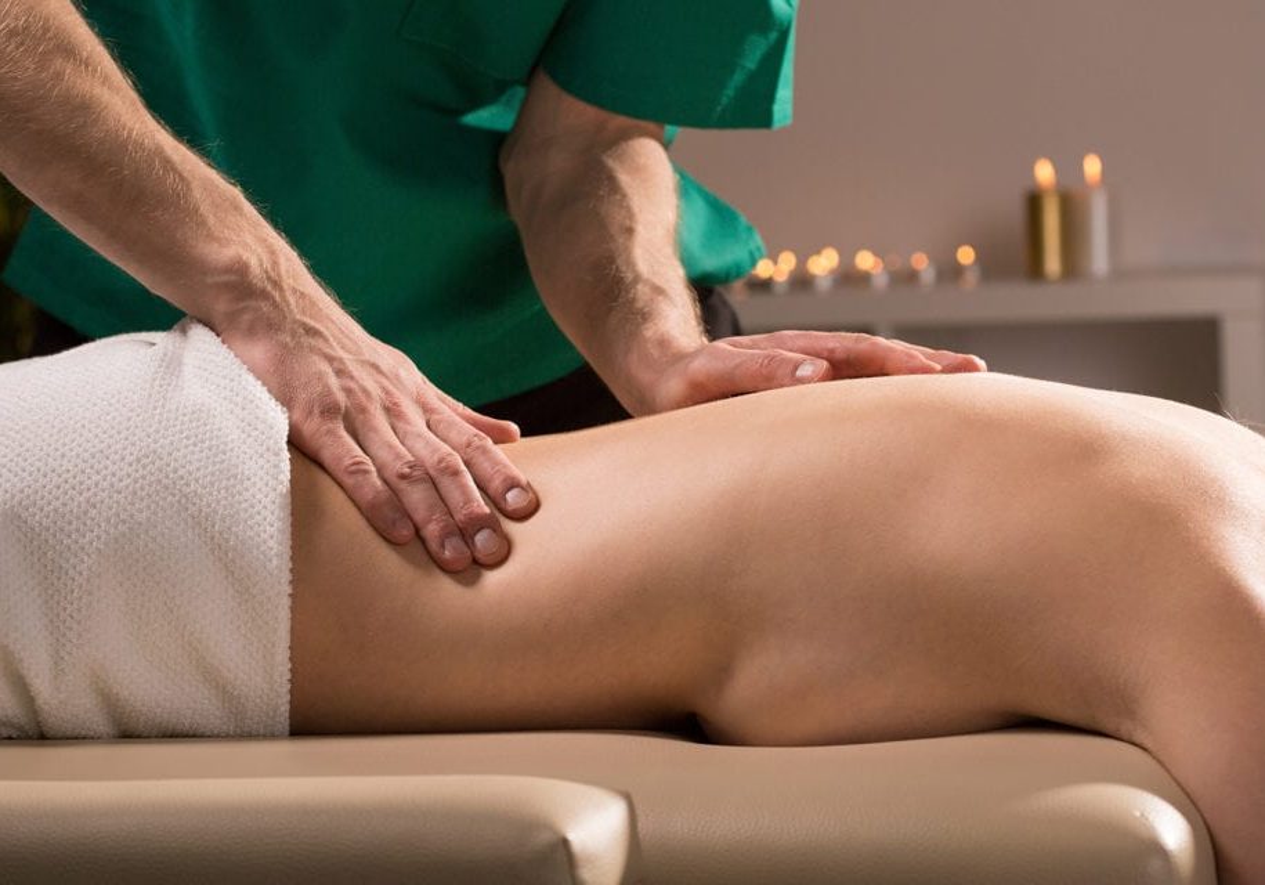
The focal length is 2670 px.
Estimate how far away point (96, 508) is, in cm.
105.5
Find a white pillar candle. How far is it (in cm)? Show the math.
Position in the image: (1088, 226)
Edges: (1087, 275), (1090, 154)
Size in pixels = sqrt((1090 - 1087)^2 + (275 - 154)^2) = 121 px
Actual size: about 14.0 cm
Distance = focal length * actual size / size in pixels = 2670 * 14.0 / 121 = 308.9 cm
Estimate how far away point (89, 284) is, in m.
1.55
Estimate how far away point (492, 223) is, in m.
1.62
